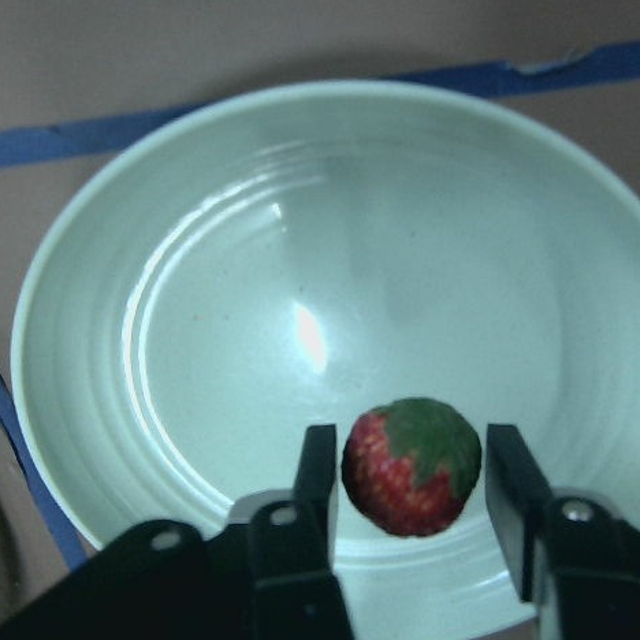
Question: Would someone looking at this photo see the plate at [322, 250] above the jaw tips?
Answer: yes

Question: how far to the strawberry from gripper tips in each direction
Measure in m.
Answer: 0.001 m left; 0.009 m up; 0.013 m back

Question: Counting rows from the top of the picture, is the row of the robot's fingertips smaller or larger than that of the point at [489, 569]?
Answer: smaller

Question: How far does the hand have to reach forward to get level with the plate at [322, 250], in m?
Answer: 0.037 m

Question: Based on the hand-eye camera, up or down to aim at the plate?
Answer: up

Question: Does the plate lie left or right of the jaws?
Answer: left

